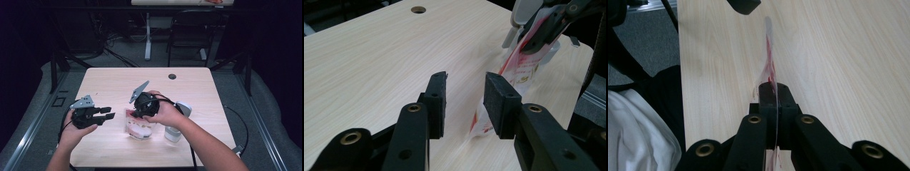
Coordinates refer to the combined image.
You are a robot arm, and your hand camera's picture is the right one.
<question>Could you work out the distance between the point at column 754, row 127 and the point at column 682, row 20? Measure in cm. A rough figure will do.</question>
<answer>about 36 cm</answer>
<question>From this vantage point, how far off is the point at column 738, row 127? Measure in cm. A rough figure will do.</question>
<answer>about 27 cm</answer>
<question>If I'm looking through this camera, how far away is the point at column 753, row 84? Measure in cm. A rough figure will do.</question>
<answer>about 30 cm</answer>
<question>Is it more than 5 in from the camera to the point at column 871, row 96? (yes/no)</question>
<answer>yes</answer>
